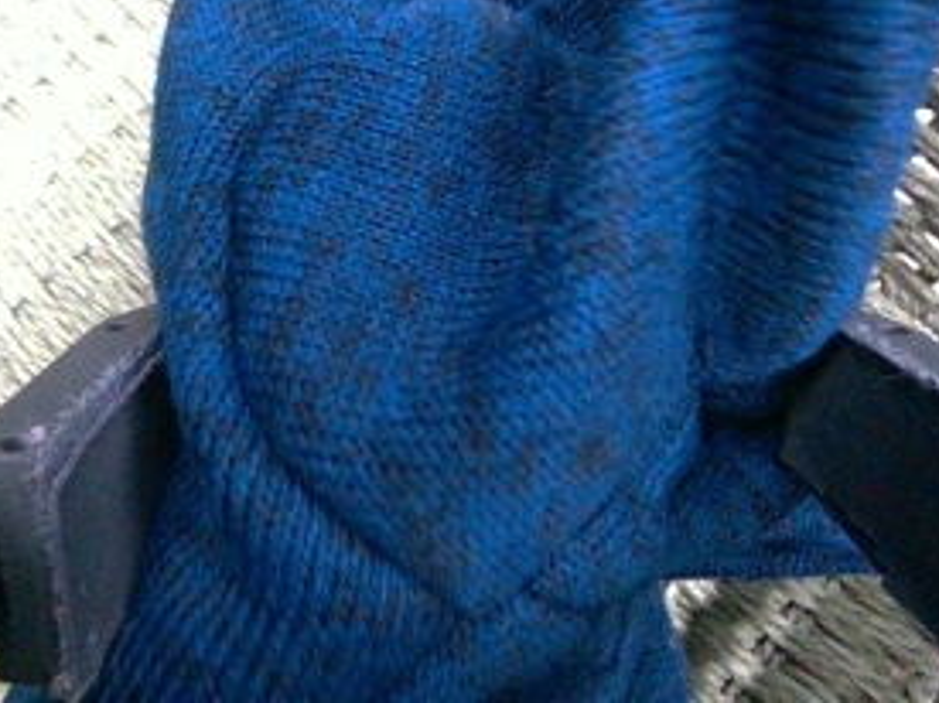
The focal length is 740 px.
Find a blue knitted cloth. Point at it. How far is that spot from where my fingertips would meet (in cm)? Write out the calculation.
Where the fingertips would meet: pixel (490, 343), depth ~ 11.4 cm
Blue knitted cloth: pixel (534, 97), depth ~ 8.7 cm
Forward = object depth - fingertip depth = 8.7 - 11.4 = -2.7 cm
Right of the fingertips ~ 0.3 cm
Down from the fingertips ~ -3.0 cm
Distance = sqrt(forward**2 + right**2 + down**2) = sqrt((-2.7)**2 + 0.3**2 + (-3.0)**2) = 4.0 cm
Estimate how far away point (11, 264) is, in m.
0.190
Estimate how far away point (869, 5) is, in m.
0.069
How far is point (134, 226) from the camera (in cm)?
19.4
